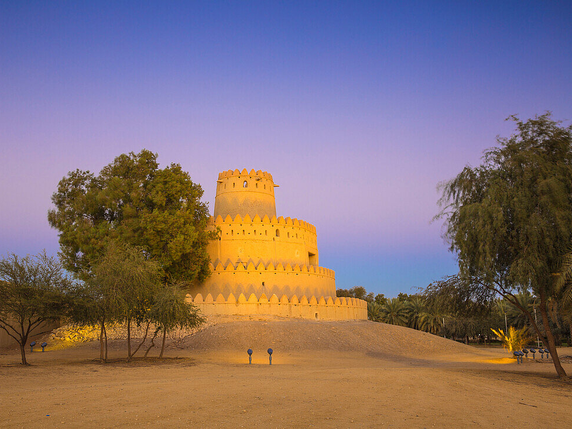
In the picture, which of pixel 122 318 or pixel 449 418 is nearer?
pixel 449 418

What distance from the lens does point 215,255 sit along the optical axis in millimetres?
36284

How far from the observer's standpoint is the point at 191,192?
1306 inches

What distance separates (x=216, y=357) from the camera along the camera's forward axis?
2231 centimetres

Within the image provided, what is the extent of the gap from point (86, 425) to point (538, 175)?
615 inches

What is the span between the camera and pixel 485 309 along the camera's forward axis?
64.3ft

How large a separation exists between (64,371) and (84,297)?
125 inches

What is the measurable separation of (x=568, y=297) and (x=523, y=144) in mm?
5882

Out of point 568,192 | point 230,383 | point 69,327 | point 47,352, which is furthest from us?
point 69,327

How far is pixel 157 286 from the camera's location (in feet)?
65.7

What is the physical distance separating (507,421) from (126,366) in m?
13.5

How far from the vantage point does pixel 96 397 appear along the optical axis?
34.5 feet

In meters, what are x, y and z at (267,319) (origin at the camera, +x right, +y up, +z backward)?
(-1.16, -6.66, -29.21)

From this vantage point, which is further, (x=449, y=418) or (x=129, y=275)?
(x=129, y=275)

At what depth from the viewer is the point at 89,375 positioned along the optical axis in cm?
1490

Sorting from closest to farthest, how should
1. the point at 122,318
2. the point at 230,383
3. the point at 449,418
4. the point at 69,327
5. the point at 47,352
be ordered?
the point at 449,418
the point at 230,383
the point at 122,318
the point at 47,352
the point at 69,327

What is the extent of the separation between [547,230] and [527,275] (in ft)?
5.31

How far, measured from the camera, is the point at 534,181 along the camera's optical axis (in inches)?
654

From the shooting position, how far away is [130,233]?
29446 millimetres

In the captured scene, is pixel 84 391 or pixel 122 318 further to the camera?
pixel 122 318

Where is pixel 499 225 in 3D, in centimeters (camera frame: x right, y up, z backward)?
(730, -36, -1608)

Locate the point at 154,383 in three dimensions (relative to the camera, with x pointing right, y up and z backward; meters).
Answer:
(-3.73, -4.79, -13.03)

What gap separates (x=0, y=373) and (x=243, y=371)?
7984 mm
